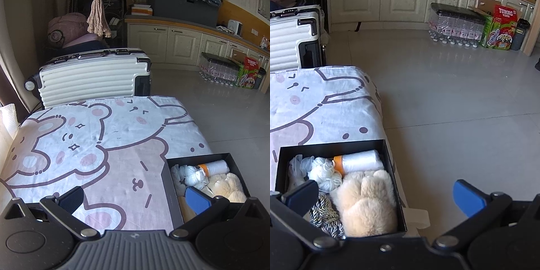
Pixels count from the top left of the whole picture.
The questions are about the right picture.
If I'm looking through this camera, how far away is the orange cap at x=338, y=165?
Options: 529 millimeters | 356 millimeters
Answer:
356 millimeters
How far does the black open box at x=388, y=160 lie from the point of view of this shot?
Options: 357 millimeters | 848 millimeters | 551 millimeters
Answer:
357 millimeters
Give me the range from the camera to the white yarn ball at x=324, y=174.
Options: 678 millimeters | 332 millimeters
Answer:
332 millimeters
